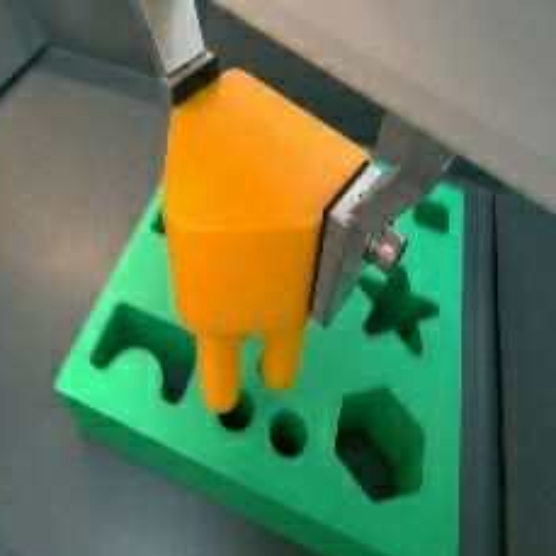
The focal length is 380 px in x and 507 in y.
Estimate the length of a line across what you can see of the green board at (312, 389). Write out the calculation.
Real size ≈ 24.1 cm
Edge pixels: (56, 385), (459, 392)
Apparent size = sqrt((459 - 56)^2 + (392 - 385)^2) = 403 px
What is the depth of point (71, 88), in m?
0.440
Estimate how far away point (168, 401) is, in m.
0.259
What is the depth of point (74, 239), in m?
0.337
